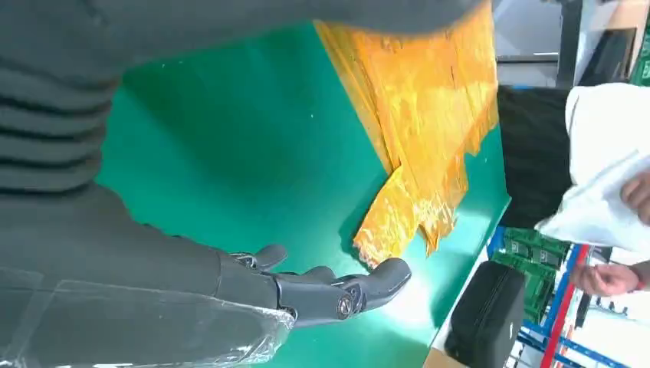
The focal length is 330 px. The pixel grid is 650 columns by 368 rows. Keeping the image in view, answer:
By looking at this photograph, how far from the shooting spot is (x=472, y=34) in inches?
19.17

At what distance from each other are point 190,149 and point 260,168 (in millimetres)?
63

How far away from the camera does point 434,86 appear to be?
0.444 m

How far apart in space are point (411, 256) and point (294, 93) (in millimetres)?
348

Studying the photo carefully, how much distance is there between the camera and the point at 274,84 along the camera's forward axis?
27.3 centimetres

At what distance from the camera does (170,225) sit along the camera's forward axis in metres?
0.236

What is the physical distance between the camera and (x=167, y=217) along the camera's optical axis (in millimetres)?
233

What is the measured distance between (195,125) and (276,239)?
5.06 inches

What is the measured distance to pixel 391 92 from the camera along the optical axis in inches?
15.01

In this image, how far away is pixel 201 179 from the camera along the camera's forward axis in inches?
9.66

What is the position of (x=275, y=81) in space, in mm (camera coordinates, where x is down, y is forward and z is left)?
(-86, 273, 41)

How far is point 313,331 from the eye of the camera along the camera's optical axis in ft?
1.270

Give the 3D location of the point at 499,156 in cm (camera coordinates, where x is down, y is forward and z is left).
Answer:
(-6.5, 72.4, -38.1)

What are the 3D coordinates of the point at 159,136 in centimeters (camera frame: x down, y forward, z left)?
(-3.3, 21.7, 10.9)

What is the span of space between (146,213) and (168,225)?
0.019 metres

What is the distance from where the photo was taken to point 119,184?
0.678 ft
